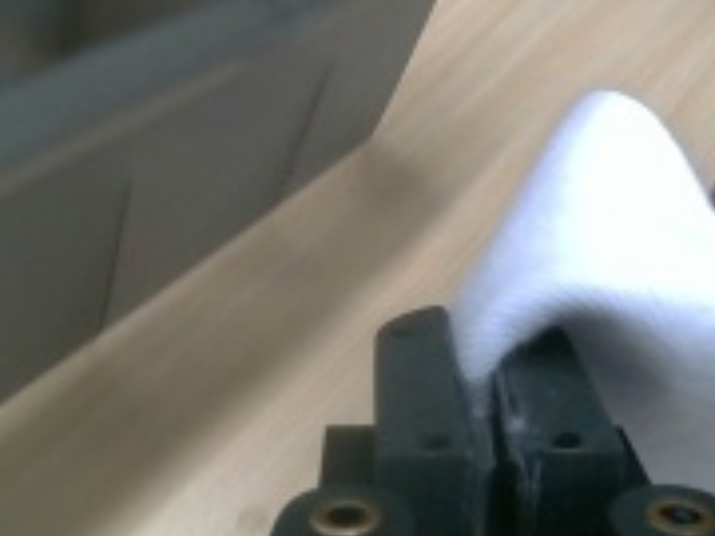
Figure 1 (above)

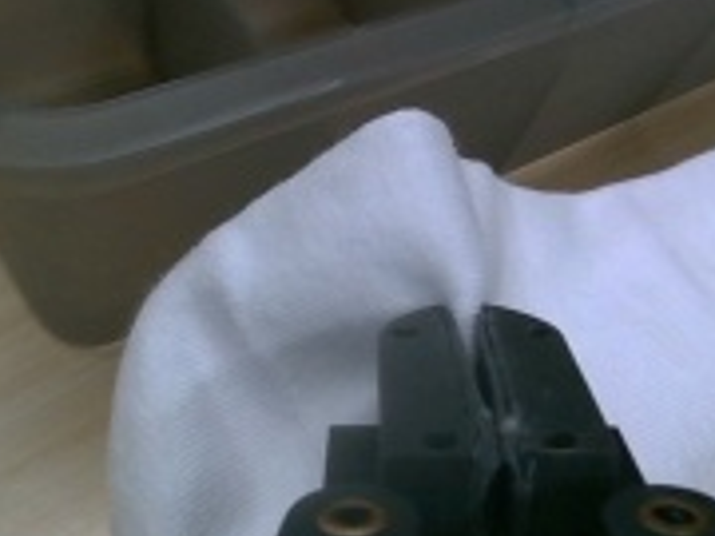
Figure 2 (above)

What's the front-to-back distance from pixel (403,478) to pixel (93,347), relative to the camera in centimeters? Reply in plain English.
From the camera, pixel (93,347) is more distant than pixel (403,478) by 10.8 cm.
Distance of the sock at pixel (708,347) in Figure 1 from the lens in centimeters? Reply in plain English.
The camera is separated from the sock at pixel (708,347) in Figure 1 by 9.6 cm.
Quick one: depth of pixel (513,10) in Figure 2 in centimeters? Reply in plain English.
Seen from the camera, pixel (513,10) in Figure 2 lies at a depth of 14.3 cm.
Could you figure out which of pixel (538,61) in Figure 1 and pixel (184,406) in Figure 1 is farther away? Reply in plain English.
Comparing pixel (184,406) in Figure 1 and pixel (538,61) in Figure 1, the more distant object is pixel (538,61) in Figure 1.
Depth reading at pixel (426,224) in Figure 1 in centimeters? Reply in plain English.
Pixel (426,224) in Figure 1 lies at roughly 23.6 cm from the camera.
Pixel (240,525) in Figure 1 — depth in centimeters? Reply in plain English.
The camera depth at pixel (240,525) in Figure 1 is 16.2 cm.
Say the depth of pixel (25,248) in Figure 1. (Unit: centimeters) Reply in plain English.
The camera sees pixel (25,248) in Figure 1 at a depth of 13.0 cm.
